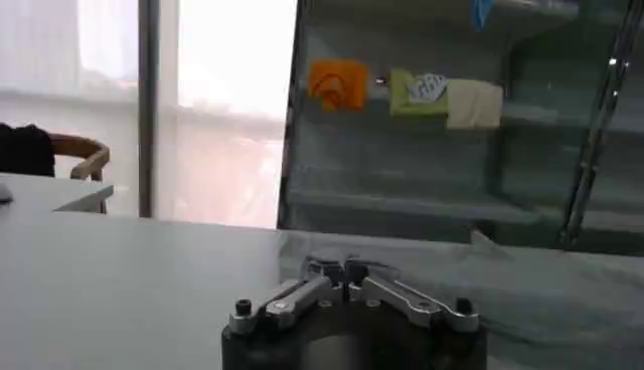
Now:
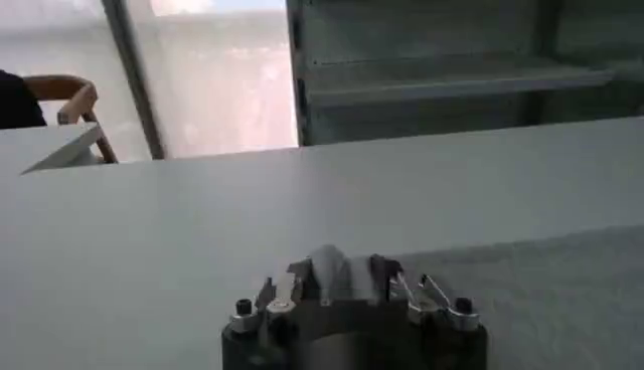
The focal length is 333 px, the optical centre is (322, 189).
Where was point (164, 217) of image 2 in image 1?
[152, 256]
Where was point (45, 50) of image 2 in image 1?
[78, 116]
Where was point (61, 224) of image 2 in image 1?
[79, 248]
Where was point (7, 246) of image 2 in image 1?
[40, 256]
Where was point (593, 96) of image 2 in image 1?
[528, 232]
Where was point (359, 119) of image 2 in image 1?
[333, 219]
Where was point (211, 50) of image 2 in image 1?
[218, 141]
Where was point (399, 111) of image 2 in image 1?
[369, 218]
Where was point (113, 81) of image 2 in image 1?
[125, 150]
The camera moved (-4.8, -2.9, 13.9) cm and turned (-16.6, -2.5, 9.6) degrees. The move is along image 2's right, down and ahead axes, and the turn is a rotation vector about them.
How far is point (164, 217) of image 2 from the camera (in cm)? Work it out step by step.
In image 1: (152, 256)
Lens distortion: small
Corrected for the turn = (152, 256) rotated by (16.6, 2.5, -9.6) degrees = (179, 184)
Disparity in y = 184 - 217 = -33 px
Pixels from centre = 184 - 189 = -5 px
Depth = (focal length · move down - pixels from centre · move ahead) / disparity = (333 · (-2.9) - (-5) · 13.9) / (-33) = (-965.7 - (-69.5)) / (-33) = -896.2 / (-33) = 27.2 cm
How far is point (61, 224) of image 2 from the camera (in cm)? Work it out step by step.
In image 1: (79, 248)
Lens distortion: small
Corrected for the turn = (79, 248) rotated by (16.6, 2.5, -9.6) degrees = (111, 187)
Disparity in x = 111 - 61 = 50 px
Pixels from centre = 111 - 322 = -211 px
Depth = (focal length · move right - pixels from centre · move ahead) / disparity = (333 · (-4.8) - (-211) · 13.9) / 50 = (-1598.4 - (-2932.9)) / 50 = 1334.5 / 50 = 26.7 cm
